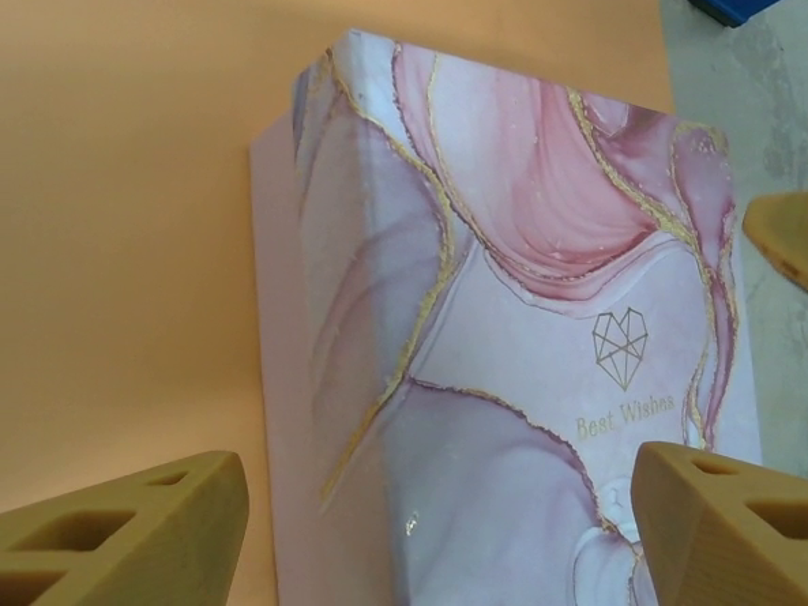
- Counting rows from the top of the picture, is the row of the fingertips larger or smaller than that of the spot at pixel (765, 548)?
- Smaller.
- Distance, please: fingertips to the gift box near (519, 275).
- About 4.5 centimeters.
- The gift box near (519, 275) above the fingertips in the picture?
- Yes.
